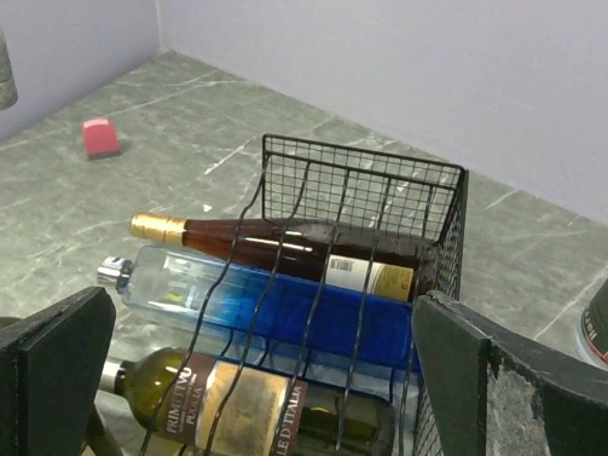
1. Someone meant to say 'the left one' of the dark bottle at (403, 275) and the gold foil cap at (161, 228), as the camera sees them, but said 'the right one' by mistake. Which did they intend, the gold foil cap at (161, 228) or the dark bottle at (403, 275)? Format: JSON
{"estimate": "the gold foil cap"}
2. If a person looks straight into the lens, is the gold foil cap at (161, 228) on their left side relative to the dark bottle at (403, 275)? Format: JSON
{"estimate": "no"}
